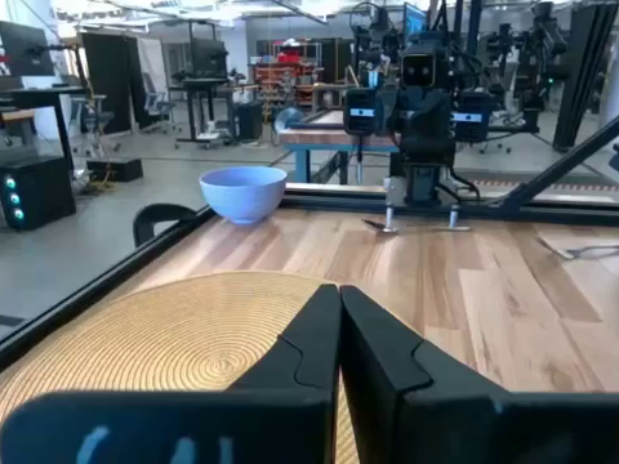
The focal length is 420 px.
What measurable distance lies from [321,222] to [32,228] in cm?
330.7

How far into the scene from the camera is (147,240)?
0.681 m

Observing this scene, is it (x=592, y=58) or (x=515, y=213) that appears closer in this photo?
(x=515, y=213)

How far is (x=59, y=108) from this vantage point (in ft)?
13.035

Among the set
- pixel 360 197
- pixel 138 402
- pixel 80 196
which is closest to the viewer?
pixel 138 402

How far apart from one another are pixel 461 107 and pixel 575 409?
21.96 inches

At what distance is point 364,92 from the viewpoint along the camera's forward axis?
583mm

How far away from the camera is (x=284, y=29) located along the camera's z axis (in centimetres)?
479.5

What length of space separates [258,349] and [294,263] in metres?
0.194

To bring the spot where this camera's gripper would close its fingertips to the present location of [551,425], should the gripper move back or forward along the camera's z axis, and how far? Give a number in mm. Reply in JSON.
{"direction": "back", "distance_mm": 74}

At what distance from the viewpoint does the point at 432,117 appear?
55.1 cm

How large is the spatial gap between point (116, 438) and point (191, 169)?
5069 mm

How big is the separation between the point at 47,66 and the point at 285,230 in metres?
4.131

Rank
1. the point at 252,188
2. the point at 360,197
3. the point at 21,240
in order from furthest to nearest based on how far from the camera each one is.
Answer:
1. the point at 21,240
2. the point at 360,197
3. the point at 252,188

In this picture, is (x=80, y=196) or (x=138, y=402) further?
(x=80, y=196)

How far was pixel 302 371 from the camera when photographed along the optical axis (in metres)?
0.062

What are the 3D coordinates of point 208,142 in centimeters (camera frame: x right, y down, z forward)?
(-128.6, -113.5, 529.5)

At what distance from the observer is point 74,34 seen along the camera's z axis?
14.103 feet

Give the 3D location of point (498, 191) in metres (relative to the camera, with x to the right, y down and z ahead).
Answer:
(0.354, -0.076, 0.784)

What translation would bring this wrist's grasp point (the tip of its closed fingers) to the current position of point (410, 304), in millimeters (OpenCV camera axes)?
(105, 62, 362)

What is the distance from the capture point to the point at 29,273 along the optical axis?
95.41 inches

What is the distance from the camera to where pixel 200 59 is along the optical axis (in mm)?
4892

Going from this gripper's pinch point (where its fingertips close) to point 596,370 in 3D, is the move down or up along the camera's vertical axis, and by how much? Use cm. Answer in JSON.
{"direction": "down", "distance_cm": 10.1}

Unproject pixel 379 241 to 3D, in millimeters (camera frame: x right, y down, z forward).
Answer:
(108, 15, 647)

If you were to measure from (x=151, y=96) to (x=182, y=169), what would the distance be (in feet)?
3.262

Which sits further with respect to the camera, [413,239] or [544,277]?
[413,239]

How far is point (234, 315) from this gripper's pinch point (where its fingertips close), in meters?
0.365
